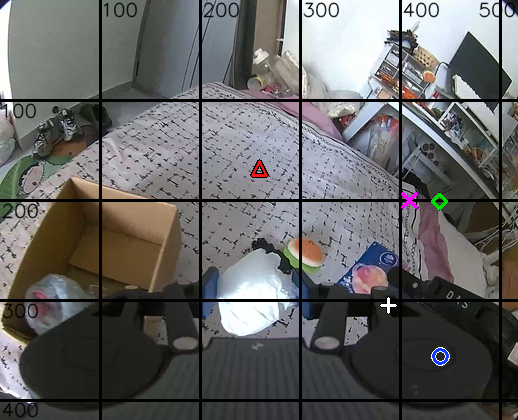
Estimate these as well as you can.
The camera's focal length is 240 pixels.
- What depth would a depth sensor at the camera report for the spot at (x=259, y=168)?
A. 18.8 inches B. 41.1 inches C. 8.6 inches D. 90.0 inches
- A
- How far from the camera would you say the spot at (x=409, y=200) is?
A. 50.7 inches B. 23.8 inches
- B
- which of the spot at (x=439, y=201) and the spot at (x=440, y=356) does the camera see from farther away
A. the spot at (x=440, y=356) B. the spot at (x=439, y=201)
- B
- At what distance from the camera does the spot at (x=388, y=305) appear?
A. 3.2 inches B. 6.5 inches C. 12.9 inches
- A
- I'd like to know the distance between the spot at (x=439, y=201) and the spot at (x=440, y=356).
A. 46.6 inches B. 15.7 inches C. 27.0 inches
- A
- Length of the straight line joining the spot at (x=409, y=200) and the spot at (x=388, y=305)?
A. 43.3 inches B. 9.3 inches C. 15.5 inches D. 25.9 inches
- D
